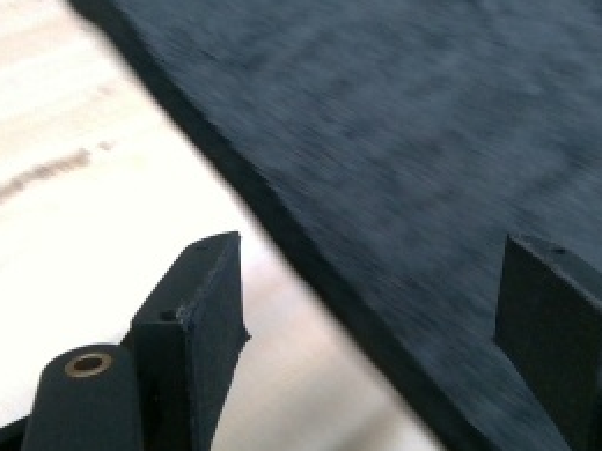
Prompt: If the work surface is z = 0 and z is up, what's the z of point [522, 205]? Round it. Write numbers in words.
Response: zero centimetres

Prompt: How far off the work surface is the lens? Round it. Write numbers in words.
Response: fourteen centimetres

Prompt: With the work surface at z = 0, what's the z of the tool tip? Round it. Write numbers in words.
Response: four centimetres

